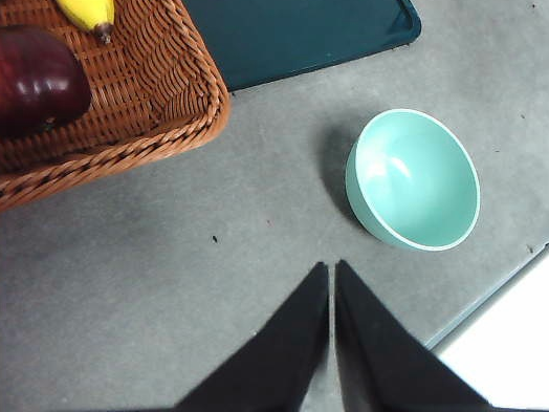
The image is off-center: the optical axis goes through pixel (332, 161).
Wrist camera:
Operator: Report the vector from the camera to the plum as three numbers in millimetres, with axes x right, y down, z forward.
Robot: (-166, -45, 266)
